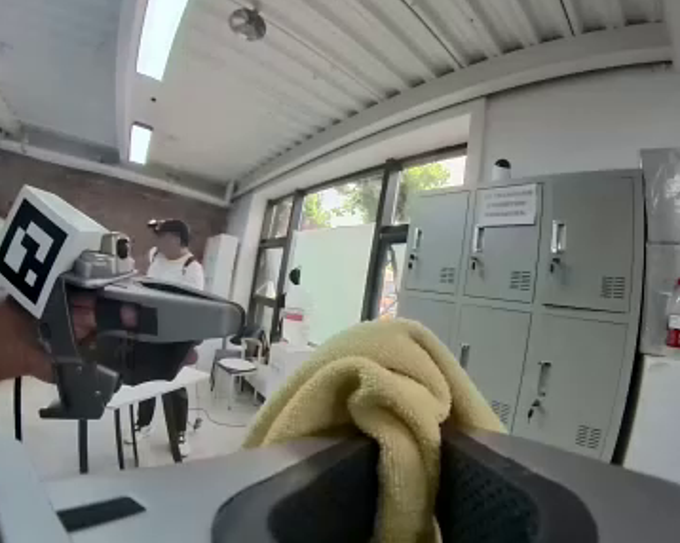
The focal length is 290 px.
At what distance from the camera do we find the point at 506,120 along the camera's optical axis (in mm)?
1409

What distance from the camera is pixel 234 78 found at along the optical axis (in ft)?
7.360

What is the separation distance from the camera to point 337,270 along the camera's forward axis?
298.8 centimetres

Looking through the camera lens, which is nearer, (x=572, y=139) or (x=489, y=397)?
(x=489, y=397)

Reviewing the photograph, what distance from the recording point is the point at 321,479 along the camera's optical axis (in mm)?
69

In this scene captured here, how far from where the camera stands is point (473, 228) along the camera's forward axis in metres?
0.997

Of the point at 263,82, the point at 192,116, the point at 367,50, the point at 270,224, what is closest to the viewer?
the point at 367,50

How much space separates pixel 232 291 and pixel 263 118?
2560mm

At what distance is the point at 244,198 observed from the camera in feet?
15.849

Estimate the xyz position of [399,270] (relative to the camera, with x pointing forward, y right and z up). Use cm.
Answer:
(229.2, 47.9, 0.9)

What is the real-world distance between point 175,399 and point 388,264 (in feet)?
6.541

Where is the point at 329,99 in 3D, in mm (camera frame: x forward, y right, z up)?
(2354, -144, 1493)

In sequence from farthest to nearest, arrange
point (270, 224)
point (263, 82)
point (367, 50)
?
point (270, 224) > point (263, 82) > point (367, 50)

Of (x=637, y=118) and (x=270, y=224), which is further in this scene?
(x=270, y=224)

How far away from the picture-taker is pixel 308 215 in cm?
377.5

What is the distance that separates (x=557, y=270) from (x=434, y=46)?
64.72 inches

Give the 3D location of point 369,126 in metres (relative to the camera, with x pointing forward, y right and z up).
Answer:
(2.269, 0.205, 1.213)

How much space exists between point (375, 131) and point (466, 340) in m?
2.013

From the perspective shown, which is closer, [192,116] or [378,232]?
[378,232]

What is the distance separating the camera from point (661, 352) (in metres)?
0.474

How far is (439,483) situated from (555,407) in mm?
889

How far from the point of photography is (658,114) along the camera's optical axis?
2.346 feet

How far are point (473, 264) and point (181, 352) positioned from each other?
3.182ft
